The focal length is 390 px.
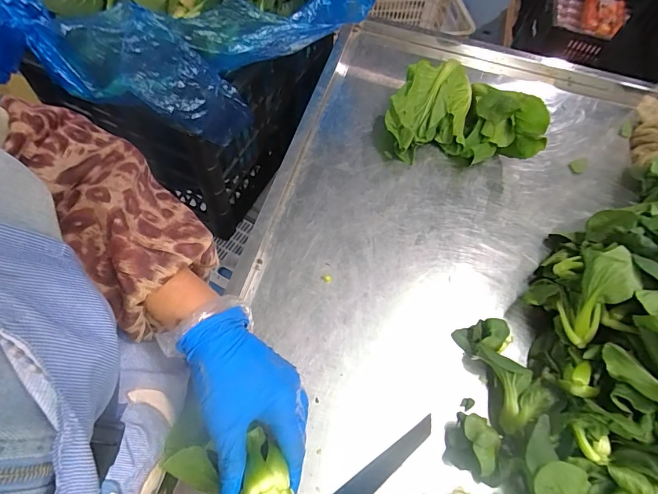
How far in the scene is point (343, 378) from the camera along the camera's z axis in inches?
16.71

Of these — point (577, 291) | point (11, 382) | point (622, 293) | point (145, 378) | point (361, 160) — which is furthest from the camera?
point (361, 160)

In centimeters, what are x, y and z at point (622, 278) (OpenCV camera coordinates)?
(27.9, 2.9, 37.1)

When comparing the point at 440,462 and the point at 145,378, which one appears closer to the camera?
the point at 145,378

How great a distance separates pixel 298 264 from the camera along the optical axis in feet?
1.579

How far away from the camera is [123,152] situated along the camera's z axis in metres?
0.322

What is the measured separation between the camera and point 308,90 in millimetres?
808

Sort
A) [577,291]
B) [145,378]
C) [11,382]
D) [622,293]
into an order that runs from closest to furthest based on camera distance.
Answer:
[11,382], [145,378], [622,293], [577,291]

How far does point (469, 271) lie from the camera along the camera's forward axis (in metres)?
0.493

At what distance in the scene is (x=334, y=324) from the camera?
45.2 centimetres

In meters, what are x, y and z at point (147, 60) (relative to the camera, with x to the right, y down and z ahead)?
(-0.201, -0.207, 0.435)

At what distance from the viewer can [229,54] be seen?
1.568 ft

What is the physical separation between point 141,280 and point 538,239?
1.575 feet

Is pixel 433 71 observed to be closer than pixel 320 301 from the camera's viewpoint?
No

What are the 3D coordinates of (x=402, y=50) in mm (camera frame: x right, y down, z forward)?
(133, -355, 707)

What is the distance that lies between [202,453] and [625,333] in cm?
40.6

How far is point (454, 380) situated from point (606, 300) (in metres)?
0.172

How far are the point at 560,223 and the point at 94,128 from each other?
1.832ft

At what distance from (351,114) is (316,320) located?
331 millimetres

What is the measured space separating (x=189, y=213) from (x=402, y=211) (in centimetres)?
29.0

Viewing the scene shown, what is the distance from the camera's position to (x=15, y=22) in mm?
433

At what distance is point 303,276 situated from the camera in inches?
18.69

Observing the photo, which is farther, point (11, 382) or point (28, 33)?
point (28, 33)
